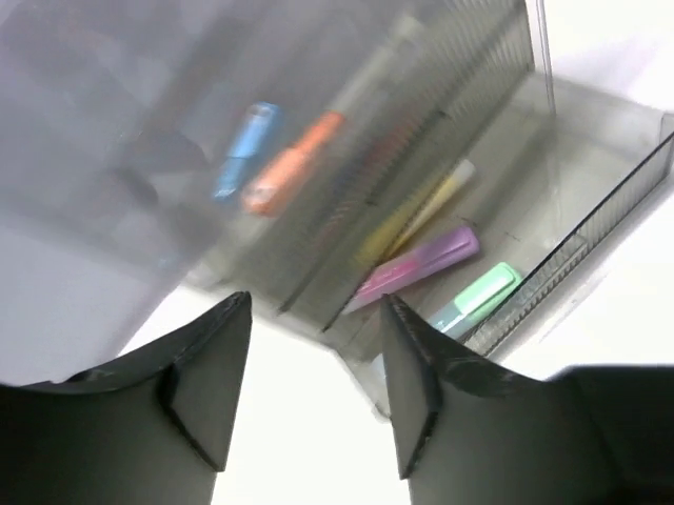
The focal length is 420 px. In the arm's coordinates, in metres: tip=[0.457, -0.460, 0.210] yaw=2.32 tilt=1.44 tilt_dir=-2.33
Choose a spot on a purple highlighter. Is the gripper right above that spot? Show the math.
Purple highlighter: at (453, 247)
Where the gripper would land: (438, 399)
Gap right in the image ≈ 0.031 m
Gap up in the image ≈ 0.099 m
Image right, in the arm's axes = (cos(yaw), sin(yaw)) = (cos(2.32), sin(2.32)) = (-0.681, 0.732)
Image up, in the arm's axes = (-sin(yaw), cos(yaw)) = (-0.732, -0.681)
Move = gap right · image right + gap up · image up = 0.031 · (-0.681, 0.732) + 0.099 · (-0.732, -0.681) = (-0.094, -0.045) m
Goal = tip + move = (0.457, -0.460) + (-0.094, -0.045) = (0.363, -0.505) m
Distance to move = √((-0.094)² + (-0.045)²) = 0.104 m
Lined up (within 0.02 m)? 0.104 ≥ 0.02, so no
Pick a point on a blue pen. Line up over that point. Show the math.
Blue pen: at (263, 116)
Where the gripper would land: (438, 399)
Gap right in the image ≈ -0.072 m
Gap up in the image ≈ 0.185 m
Image right, in the arm's axes = (cos(yaw), sin(yaw)) = (cos(2.32), sin(2.32)) = (-0.681, 0.732)
Image up, in the arm's axes = (-sin(yaw), cos(yaw)) = (-0.732, -0.681)
Move = gap right · image right + gap up · image up = -0.072 · (-0.681, 0.732) + 0.185 · (-0.732, -0.681) = (-0.086, -0.179) m
Goal = tip + move = (0.457, -0.460) + (-0.086, -0.179) = (0.371, -0.639) m
Distance to move = √((-0.086)² + (-0.179)²) = 0.199 m
Lined up before moving (within 0.02 m)? 0.199 ≥ 0.02, so no
